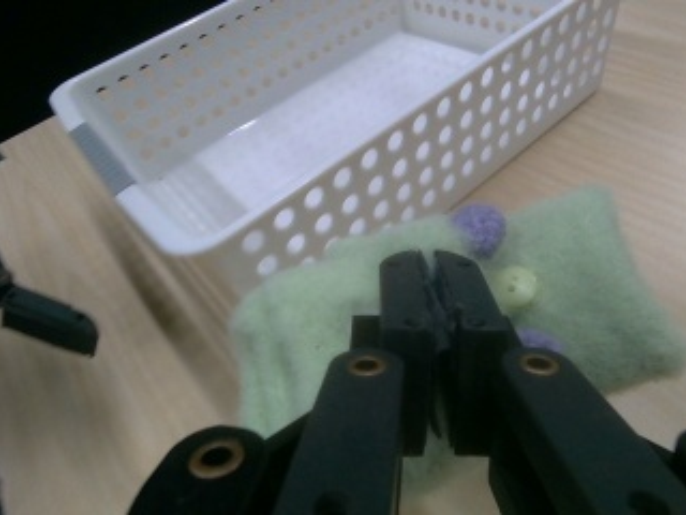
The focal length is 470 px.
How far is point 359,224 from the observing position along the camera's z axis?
215mm

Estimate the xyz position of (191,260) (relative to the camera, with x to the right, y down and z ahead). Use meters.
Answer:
(-0.091, 0.002, 0.290)

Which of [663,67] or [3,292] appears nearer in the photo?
[3,292]

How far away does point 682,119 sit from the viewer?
0.259 m

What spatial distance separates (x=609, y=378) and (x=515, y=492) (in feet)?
0.167

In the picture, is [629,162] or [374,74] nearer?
[629,162]

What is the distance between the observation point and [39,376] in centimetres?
26.3

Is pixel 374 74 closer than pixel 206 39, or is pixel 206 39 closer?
pixel 206 39

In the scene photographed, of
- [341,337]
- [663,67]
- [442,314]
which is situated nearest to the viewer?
[442,314]

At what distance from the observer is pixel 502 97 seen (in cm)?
22.9

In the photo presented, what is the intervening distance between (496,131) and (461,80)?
5.2cm

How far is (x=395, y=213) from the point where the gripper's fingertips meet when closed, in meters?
0.121

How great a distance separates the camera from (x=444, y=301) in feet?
0.282

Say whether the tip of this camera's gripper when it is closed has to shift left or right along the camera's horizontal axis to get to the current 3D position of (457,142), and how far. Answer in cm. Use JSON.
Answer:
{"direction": "right", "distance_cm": 3.9}

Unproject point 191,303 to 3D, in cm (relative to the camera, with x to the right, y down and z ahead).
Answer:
(-8.4, 2.6, 26.7)

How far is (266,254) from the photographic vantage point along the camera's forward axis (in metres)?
0.190

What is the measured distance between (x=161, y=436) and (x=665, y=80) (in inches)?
14.08

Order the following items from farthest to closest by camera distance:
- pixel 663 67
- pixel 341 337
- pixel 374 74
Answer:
pixel 374 74 > pixel 663 67 > pixel 341 337

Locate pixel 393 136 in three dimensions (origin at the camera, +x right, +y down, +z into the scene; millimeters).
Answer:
(21, -51, 195)

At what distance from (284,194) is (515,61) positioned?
0.437 ft

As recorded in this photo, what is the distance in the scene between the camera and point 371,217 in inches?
8.60

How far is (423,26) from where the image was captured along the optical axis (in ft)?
1.282

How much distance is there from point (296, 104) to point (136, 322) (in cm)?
20.7

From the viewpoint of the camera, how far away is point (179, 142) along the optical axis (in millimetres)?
352

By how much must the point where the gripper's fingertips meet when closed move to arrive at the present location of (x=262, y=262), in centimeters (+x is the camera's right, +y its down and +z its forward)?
(-5.0, -0.4, 8.0)

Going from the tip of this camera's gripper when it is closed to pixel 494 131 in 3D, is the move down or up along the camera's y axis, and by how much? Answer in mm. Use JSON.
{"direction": "up", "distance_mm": 73}

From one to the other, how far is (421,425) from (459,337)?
16 millimetres
